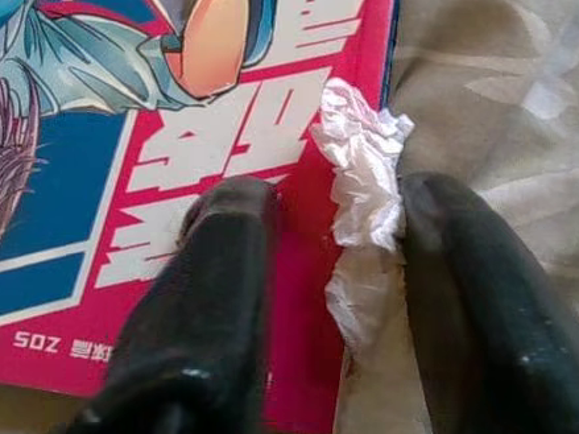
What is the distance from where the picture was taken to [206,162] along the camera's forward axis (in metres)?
0.12

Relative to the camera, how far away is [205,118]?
118mm

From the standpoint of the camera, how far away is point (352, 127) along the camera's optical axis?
110 millimetres

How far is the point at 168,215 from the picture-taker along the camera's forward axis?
114 mm

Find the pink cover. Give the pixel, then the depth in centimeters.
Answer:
(94, 70), 12.3 centimeters

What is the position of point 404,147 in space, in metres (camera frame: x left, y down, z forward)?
(-0.023, -0.014, 0.103)

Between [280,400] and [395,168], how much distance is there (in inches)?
1.97

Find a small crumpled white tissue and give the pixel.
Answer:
(360, 172)

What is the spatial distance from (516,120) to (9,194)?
10.9 cm

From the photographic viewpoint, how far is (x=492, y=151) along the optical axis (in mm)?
103

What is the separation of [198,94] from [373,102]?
39 millimetres

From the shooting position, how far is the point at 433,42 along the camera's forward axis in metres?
0.11

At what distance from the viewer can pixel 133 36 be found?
124 millimetres

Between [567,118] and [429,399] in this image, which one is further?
[567,118]

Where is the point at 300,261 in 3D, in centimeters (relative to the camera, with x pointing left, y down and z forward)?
(-0.2, 0.9, 10.3)

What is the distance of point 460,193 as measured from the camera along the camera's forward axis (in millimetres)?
96

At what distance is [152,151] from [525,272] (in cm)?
8.3

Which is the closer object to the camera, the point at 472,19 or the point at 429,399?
the point at 429,399
